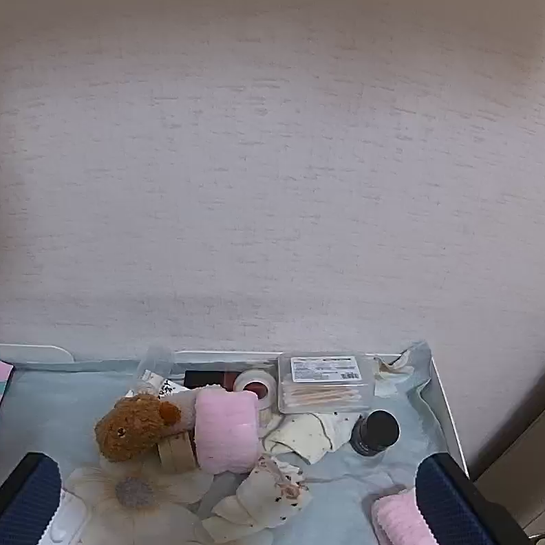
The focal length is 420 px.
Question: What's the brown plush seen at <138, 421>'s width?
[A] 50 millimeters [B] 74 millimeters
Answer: [A]

